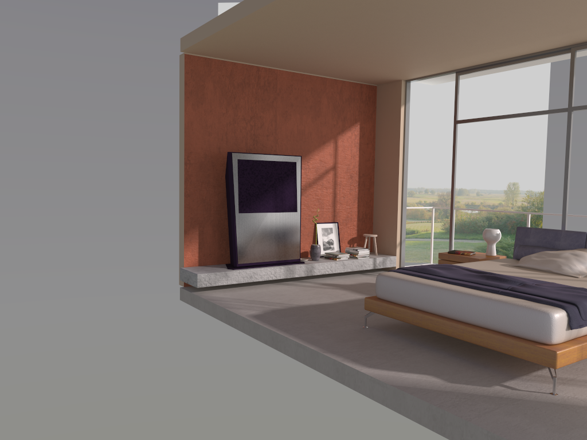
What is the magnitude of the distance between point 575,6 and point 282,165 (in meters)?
3.95

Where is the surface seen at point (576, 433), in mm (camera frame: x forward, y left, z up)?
(2984, -1664, -1253)

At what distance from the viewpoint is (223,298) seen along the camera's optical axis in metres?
6.34

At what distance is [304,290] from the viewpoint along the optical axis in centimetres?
691

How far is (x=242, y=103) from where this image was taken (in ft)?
24.0

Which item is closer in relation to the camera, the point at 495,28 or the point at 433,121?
the point at 495,28

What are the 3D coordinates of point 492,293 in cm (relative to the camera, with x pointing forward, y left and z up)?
(416, -163, -60)

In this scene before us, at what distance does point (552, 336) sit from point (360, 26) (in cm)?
367

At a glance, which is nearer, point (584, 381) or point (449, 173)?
point (584, 381)

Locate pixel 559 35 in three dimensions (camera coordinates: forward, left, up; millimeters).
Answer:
(5720, -2990, 2080)

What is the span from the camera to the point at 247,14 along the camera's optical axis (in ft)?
17.1

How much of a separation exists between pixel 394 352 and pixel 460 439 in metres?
1.24

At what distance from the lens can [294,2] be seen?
190 inches

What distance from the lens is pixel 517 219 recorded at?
80.7 feet

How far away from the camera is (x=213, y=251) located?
720cm

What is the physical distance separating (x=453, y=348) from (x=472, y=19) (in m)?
3.31

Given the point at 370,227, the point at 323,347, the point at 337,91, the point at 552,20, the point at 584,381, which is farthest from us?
the point at 370,227

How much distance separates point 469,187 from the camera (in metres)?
24.7

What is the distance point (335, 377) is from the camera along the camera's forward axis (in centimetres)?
418

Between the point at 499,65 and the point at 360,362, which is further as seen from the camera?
the point at 499,65

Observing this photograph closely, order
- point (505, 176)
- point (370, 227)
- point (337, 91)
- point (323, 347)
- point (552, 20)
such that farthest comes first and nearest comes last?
point (505, 176) > point (370, 227) > point (337, 91) > point (552, 20) > point (323, 347)

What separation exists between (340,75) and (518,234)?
365 cm

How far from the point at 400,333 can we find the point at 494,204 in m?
21.6
